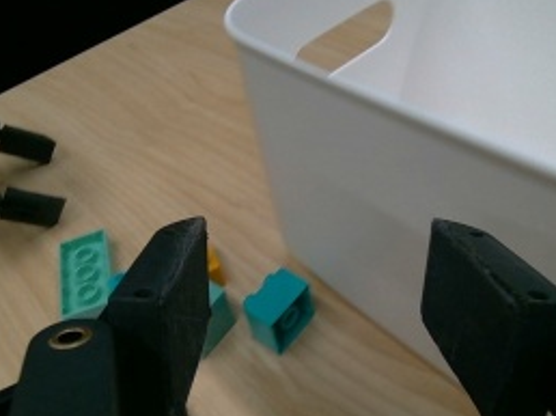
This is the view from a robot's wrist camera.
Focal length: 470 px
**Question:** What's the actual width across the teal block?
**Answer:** About 41 millimeters

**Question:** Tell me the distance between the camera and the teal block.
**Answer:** About 233 millimeters

